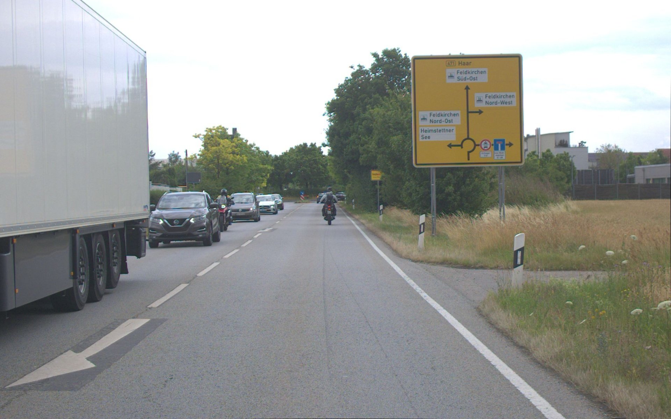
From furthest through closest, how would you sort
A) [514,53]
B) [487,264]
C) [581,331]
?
[514,53]
[487,264]
[581,331]

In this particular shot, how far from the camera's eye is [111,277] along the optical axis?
16916 millimetres

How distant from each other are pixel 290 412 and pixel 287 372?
178cm

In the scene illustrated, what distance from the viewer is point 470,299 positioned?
16.9 metres

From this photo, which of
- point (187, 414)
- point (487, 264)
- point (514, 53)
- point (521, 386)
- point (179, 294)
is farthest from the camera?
point (514, 53)

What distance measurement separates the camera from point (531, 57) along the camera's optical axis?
37702mm

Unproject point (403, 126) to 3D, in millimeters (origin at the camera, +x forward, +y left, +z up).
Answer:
(46978, -2758, 3050)

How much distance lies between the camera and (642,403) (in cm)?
804

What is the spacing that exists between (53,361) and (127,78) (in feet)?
26.6

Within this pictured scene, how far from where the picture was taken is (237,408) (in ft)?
27.3

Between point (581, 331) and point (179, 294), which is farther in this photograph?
point (179, 294)

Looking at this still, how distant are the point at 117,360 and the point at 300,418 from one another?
10.8 feet

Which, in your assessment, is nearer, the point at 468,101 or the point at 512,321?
the point at 512,321

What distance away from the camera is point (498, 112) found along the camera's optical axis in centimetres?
3774

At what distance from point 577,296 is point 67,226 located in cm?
604

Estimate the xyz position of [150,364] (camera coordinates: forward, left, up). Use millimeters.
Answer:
(10411, 1591, -1380)

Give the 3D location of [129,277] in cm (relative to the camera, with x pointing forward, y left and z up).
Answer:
(1854, 316, -111)

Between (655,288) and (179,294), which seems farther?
(179,294)

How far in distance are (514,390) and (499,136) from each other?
1147 inches

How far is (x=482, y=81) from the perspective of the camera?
1485 inches

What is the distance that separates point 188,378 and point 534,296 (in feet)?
19.1

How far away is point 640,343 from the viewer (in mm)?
11222

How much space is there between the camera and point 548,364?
10413 mm
